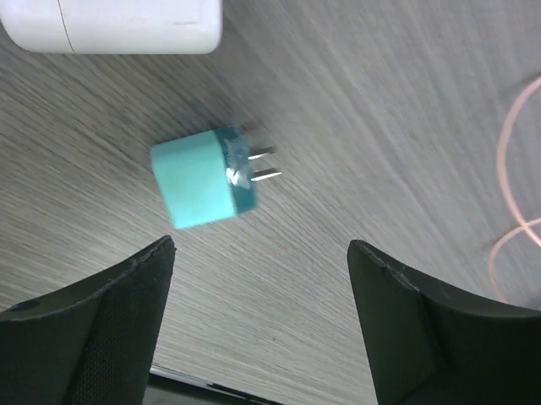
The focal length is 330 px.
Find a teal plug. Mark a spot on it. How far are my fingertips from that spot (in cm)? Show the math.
Where the fingertips would meet: pixel (263, 245), depth ≈ 14.9 cm
Teal plug: pixel (205, 176), depth ≈ 15.6 cm
Ahead = object depth − fingertip depth = 15.6 − 14.9 = 0.7 cm
Right of the fingertips ≈ -2.7 cm
Down from the fingertips ≈ -3.1 cm
Straight-line distance = √(ahead² + right² + down²) = √(0.7² + (-2.7)² + (-3.1)²) = 4.2 cm
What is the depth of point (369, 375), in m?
0.37
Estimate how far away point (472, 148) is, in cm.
24.8
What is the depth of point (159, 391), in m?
0.26
